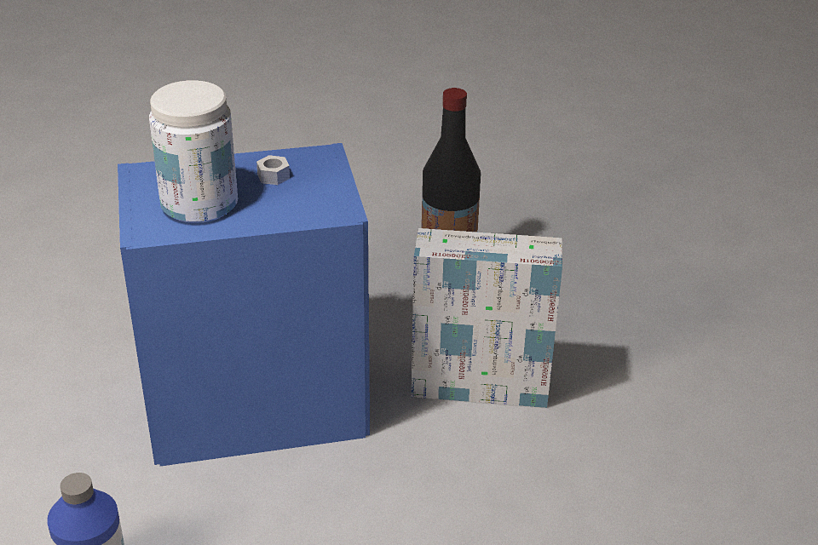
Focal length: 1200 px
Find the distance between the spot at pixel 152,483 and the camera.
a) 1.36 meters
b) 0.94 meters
a) 1.36 meters
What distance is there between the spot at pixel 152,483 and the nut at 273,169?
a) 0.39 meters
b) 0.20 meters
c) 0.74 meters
a) 0.39 meters
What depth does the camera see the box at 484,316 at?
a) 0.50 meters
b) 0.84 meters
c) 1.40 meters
c) 1.40 meters
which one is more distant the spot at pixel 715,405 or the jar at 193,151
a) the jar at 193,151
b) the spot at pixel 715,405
b) the spot at pixel 715,405
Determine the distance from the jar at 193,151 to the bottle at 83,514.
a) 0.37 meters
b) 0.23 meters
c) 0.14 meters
a) 0.37 meters
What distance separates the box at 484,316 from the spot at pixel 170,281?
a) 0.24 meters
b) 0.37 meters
b) 0.37 meters
